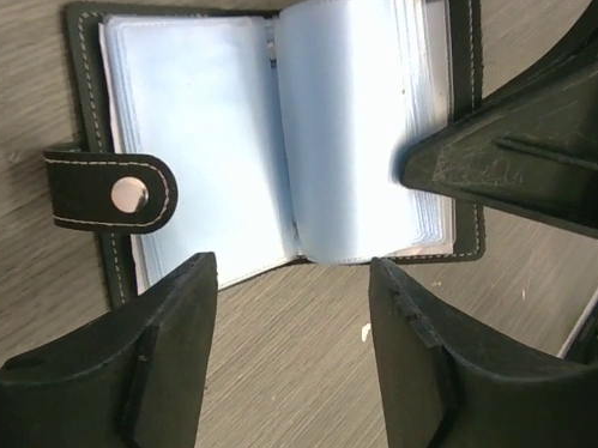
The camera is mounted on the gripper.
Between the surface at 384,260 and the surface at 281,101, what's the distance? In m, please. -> ~0.087 m.
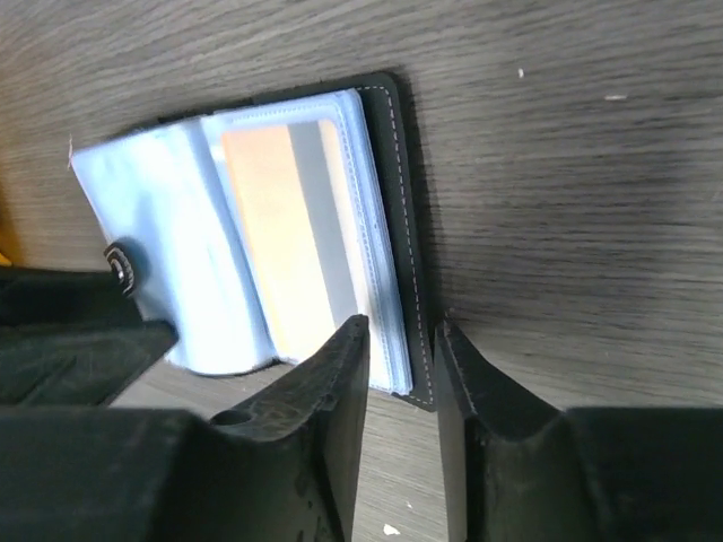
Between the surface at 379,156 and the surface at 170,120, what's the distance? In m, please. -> ~0.103 m.
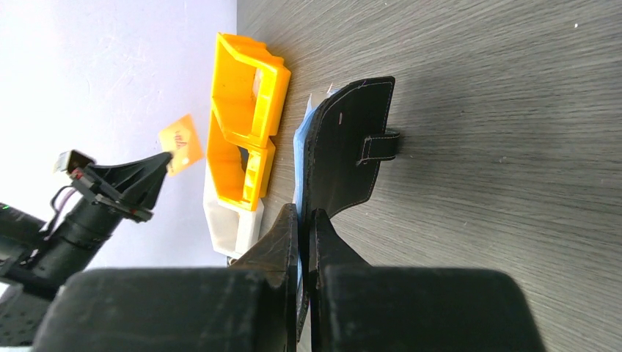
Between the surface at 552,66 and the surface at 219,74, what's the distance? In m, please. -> ~0.495 m.
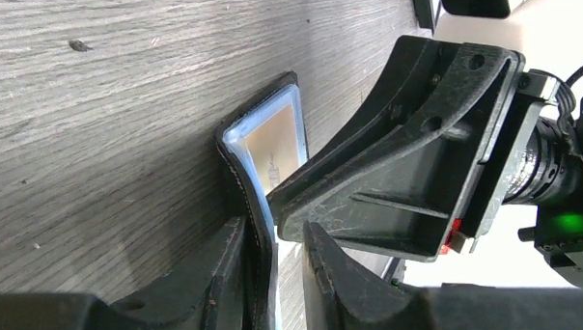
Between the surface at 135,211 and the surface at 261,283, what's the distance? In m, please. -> ~0.053 m.
